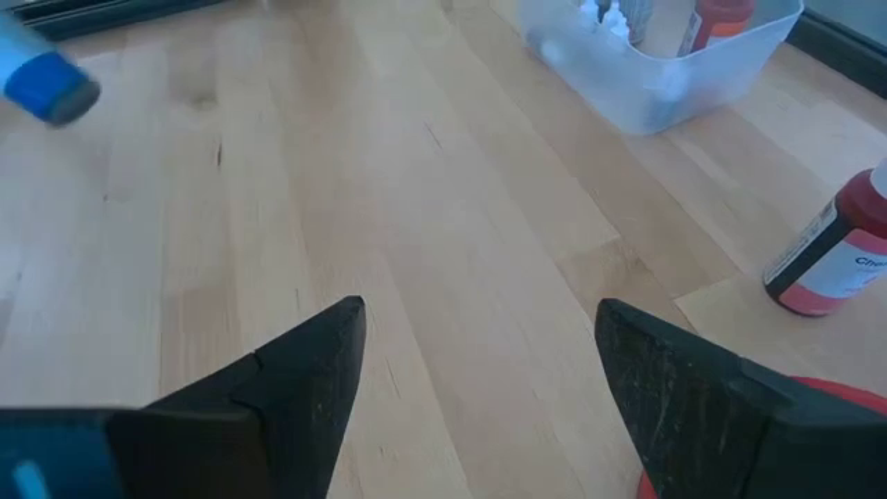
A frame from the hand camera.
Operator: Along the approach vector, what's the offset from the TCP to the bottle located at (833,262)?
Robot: 9.4 cm
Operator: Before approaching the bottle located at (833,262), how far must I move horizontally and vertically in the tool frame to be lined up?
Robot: right 17.1 cm, down 2.3 cm
